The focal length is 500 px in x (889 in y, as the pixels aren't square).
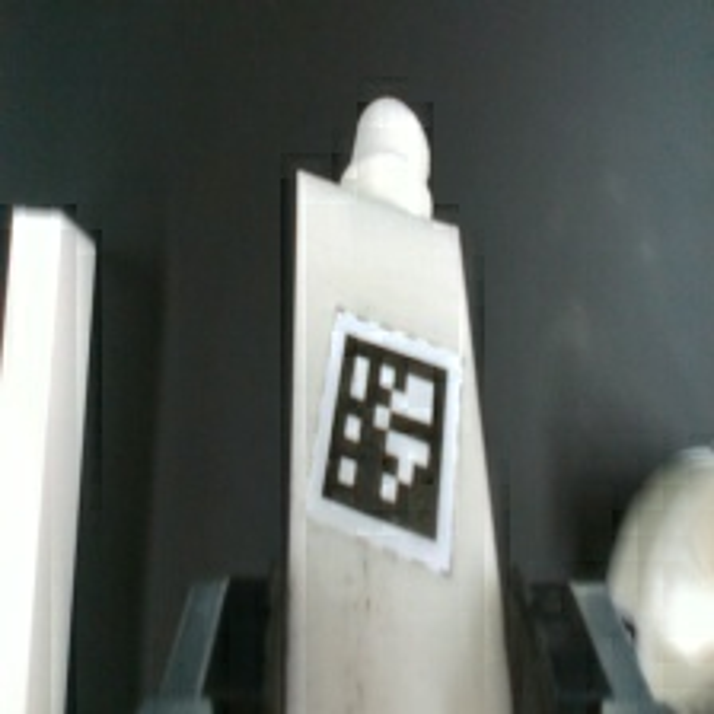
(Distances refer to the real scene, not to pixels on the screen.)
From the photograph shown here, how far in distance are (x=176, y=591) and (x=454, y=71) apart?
194mm

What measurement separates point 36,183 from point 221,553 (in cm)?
13.4

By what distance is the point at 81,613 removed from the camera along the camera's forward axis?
22.9 cm

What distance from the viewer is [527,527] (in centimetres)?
24.1

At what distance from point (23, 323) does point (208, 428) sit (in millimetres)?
79

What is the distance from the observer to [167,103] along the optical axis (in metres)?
0.247

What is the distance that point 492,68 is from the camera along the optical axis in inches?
10.06

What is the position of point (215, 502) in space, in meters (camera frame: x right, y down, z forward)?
(-0.069, 0.040, 0.236)

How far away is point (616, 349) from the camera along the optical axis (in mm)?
247

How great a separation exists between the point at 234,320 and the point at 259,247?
2.3 centimetres

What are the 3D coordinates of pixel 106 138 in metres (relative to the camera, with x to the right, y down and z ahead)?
(-0.124, -0.058, 0.245)

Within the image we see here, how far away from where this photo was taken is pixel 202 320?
0.241m

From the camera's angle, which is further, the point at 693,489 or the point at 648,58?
the point at 648,58

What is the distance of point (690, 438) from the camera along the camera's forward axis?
9.65 inches

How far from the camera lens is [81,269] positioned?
0.230 metres

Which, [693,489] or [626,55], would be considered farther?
[626,55]

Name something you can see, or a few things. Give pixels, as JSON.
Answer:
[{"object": "tag", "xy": [390, 422]}, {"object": "round peg", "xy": [390, 145]}]
